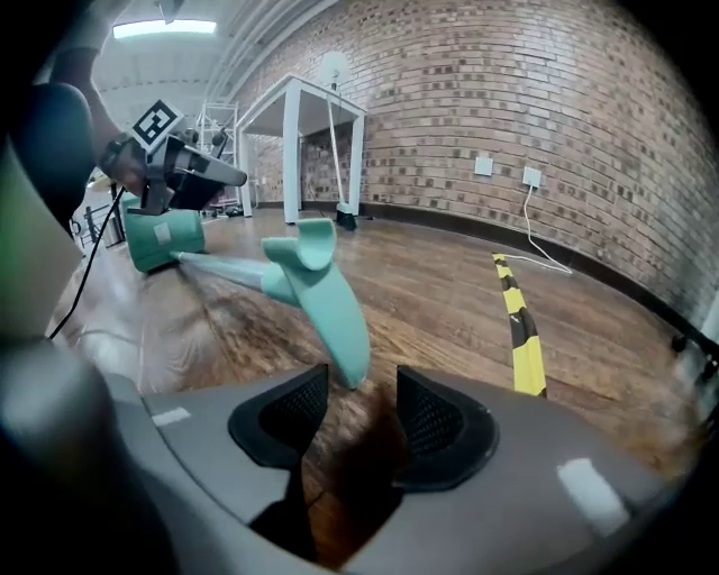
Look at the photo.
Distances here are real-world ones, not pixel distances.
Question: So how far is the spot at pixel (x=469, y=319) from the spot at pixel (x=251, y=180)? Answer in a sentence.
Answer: Going straight from the spot at pixel (x=469, y=319) to the spot at pixel (x=251, y=180) covers 302.8 centimetres.

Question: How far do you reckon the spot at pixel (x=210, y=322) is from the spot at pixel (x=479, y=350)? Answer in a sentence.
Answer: In the real scene, the spot at pixel (x=210, y=322) and the spot at pixel (x=479, y=350) are separated by 31.7 centimetres, point to point.

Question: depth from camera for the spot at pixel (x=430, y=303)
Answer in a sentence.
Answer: The spot at pixel (x=430, y=303) is at a depth of 23.6 centimetres.

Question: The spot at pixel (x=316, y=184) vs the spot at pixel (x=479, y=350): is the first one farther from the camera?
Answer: Yes.

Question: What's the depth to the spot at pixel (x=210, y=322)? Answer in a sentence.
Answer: The camera is separated from the spot at pixel (x=210, y=322) by 16.6 centimetres.

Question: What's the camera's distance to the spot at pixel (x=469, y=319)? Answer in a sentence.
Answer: The estimated depth of the spot at pixel (x=469, y=319) from the camera is 20.4 centimetres.

